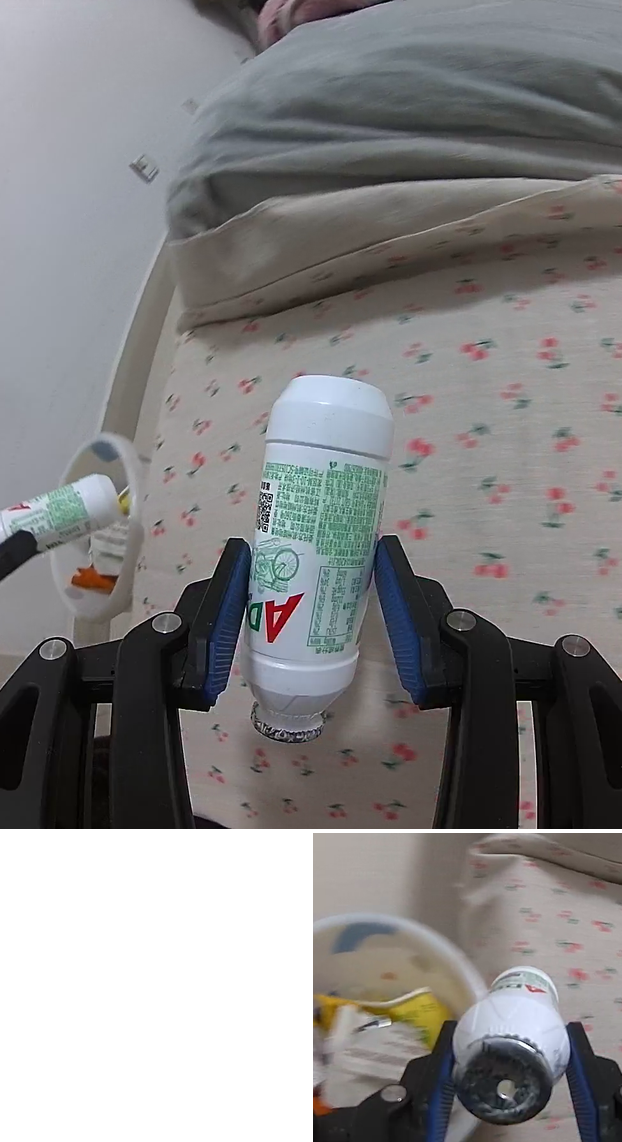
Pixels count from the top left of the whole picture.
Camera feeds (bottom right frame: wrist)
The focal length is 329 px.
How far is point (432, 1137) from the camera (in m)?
0.07
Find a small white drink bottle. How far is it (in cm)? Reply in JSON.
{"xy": [508, 1036], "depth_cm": 9.6}
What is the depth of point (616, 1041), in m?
0.23
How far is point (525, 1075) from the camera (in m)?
0.09
